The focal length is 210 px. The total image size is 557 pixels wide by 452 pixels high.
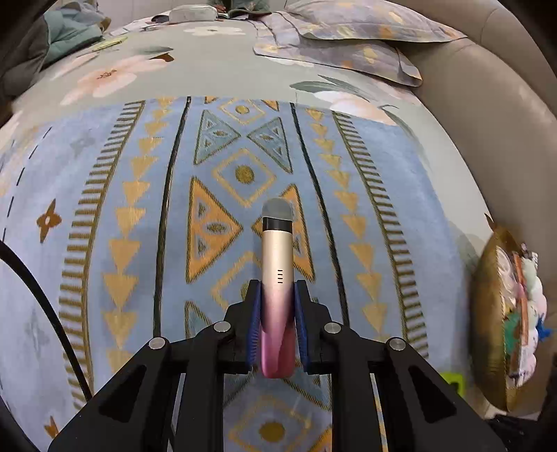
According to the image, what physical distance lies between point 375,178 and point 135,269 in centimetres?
24.1

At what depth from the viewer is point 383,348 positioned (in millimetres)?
66

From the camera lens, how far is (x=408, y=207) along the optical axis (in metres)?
0.210

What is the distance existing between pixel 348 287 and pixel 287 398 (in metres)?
0.092

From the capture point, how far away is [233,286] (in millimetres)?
134

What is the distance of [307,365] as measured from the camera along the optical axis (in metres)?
0.064

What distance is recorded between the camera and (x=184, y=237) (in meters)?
0.140

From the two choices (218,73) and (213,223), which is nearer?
(213,223)

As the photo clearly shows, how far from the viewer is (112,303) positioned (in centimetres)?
10.5

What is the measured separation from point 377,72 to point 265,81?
0.379 meters

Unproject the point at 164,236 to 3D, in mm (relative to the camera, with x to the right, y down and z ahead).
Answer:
(-78, 2, 136)

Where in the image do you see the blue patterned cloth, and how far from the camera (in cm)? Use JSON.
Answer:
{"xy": [104, 195], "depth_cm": 13.3}

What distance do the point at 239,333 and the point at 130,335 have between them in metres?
0.086

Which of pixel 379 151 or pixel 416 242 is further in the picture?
pixel 379 151

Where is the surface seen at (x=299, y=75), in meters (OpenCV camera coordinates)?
(0.042, -0.284, 0.307)

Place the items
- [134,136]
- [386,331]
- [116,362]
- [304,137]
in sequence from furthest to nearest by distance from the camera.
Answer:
[304,137] > [134,136] > [386,331] > [116,362]

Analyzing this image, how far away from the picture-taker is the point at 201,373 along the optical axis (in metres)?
0.052

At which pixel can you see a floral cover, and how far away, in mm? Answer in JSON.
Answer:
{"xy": [216, 70], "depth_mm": 256}

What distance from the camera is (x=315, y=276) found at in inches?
5.90

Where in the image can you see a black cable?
(45, 306)
